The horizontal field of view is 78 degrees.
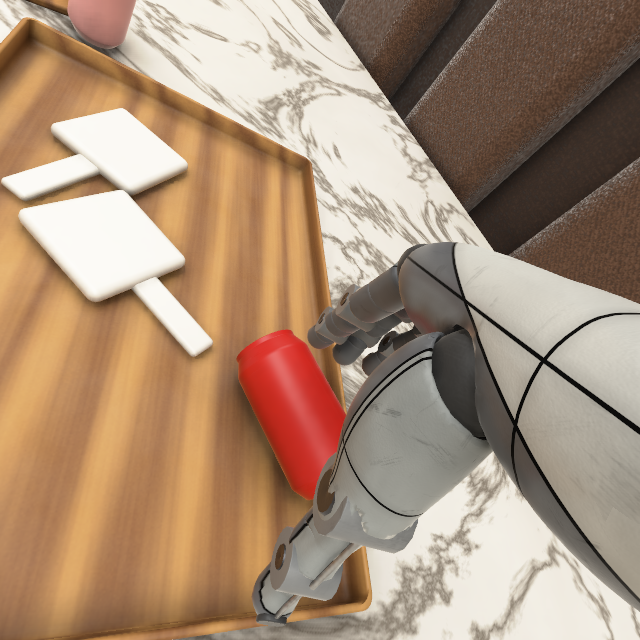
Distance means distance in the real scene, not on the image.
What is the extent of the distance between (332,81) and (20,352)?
2.819 ft

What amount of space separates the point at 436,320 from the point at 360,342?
0.397 ft

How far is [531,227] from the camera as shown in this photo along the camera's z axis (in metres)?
0.924

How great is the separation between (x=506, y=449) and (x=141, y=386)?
0.272m

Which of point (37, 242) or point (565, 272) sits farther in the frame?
point (565, 272)

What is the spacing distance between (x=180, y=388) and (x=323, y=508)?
220mm

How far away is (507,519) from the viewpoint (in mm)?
425

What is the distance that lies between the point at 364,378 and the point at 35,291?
29.9cm

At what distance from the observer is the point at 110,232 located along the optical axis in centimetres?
32.3

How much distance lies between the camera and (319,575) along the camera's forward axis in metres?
0.117

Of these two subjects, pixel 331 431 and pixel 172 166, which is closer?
pixel 331 431

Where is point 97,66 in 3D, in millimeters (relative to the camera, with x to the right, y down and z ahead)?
(-248, -282, 438)

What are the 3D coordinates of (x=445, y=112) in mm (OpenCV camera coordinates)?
(298, -493, 935)

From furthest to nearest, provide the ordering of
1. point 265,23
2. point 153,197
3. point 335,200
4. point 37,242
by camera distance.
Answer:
1. point 265,23
2. point 335,200
3. point 153,197
4. point 37,242

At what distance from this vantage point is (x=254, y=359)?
0.963 feet

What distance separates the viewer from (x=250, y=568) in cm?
25.9

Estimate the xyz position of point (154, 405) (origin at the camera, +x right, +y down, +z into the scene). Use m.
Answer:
(-0.119, 0.061, 0.282)

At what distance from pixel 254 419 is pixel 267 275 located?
16.2 cm

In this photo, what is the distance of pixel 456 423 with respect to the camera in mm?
81

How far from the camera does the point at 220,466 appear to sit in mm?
284

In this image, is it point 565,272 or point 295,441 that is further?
point 565,272

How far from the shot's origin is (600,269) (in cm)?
72.9

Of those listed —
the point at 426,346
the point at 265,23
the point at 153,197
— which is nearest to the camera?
the point at 426,346
